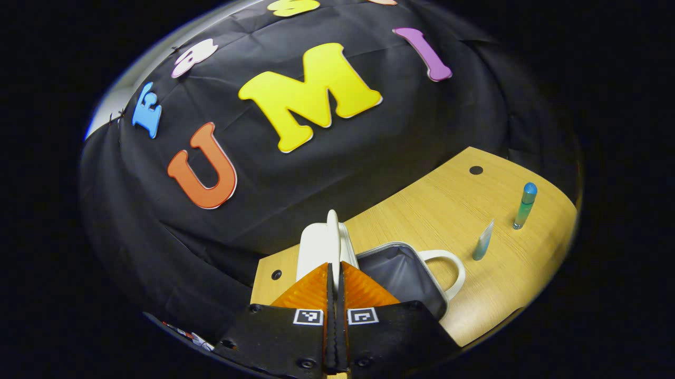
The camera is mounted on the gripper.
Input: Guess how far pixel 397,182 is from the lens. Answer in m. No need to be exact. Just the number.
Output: 0.50
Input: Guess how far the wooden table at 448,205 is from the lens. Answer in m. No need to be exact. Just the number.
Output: 0.40
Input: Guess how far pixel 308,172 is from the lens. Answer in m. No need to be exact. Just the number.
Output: 0.46
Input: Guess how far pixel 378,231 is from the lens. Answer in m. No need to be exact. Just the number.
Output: 0.47
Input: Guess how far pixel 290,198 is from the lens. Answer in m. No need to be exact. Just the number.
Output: 0.49
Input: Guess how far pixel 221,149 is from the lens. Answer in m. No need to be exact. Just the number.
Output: 0.40
